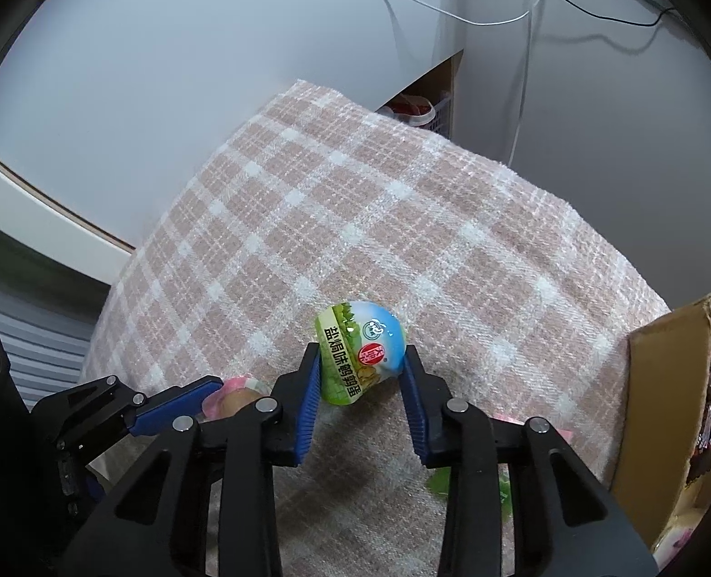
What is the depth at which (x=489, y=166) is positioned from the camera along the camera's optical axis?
0.463 feet

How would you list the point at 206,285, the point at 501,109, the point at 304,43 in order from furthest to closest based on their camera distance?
the point at 501,109 → the point at 304,43 → the point at 206,285

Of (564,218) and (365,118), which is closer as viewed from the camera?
(564,218)

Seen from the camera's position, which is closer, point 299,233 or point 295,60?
point 299,233

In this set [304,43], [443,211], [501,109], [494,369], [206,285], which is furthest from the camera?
[501,109]

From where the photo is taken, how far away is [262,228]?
16.2 cm

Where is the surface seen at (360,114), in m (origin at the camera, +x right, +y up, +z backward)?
(0.003, 0.124, -0.172)

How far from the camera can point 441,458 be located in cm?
6.4

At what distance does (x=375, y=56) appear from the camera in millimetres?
265

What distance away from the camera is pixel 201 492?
0.169 feet

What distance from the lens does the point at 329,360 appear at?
10.9cm

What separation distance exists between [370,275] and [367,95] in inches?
12.07

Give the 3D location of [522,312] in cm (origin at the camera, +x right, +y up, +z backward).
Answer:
(8.0, -1.2, -11.7)

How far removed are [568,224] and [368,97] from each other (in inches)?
12.33

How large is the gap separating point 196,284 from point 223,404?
82mm

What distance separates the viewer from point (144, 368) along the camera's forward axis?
0.508 feet

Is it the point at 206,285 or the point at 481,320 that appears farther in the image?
the point at 206,285

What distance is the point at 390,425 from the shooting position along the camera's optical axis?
4.64 inches

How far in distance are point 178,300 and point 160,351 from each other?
39 millimetres

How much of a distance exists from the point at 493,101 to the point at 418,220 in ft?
1.741

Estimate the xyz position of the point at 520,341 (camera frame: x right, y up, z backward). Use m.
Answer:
(0.077, -0.025, -0.114)

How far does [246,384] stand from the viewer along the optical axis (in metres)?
0.134
